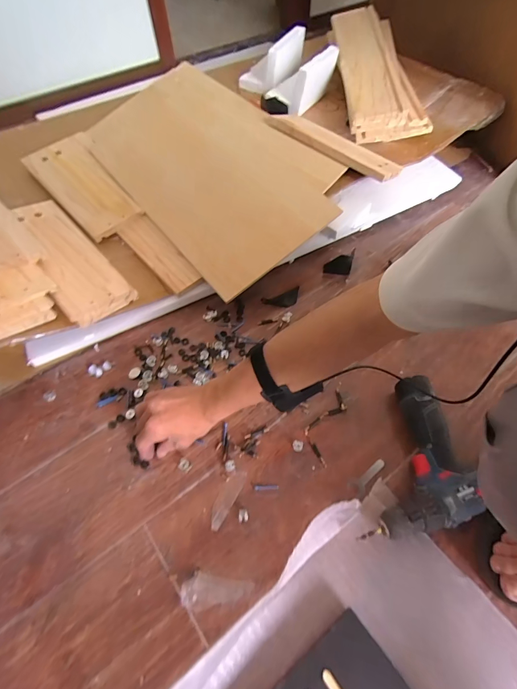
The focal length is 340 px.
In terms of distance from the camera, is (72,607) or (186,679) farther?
(72,607)

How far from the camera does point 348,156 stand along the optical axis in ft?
2.244

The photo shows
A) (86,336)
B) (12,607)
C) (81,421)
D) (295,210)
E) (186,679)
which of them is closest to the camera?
(186,679)

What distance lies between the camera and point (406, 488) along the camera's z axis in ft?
1.546

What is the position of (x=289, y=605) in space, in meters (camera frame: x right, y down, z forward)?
(0.037, 0.313, 0.411)

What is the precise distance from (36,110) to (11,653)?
132.6 centimetres

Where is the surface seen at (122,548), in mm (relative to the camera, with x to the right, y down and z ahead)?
(-179, 268, 450)

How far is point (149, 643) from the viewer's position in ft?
1.305

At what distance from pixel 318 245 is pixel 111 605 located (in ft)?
2.223

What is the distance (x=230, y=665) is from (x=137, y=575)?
14.8 centimetres

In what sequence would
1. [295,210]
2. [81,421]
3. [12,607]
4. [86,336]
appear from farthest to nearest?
[295,210] → [86,336] → [81,421] → [12,607]

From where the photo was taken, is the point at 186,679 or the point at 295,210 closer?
the point at 186,679

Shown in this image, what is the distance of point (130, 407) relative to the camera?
557mm

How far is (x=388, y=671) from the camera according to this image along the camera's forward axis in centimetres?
35.6

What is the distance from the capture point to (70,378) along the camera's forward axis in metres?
0.589

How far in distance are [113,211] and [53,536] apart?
0.567 m

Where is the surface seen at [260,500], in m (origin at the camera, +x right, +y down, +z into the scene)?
(0.003, 0.218, 0.479)

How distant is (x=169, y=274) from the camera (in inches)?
25.44

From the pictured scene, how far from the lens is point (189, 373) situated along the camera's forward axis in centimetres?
59.0

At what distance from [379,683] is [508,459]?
0.331m

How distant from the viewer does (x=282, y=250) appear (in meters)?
0.648

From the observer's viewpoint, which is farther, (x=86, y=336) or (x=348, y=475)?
(x=86, y=336)

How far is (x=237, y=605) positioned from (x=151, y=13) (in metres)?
1.633
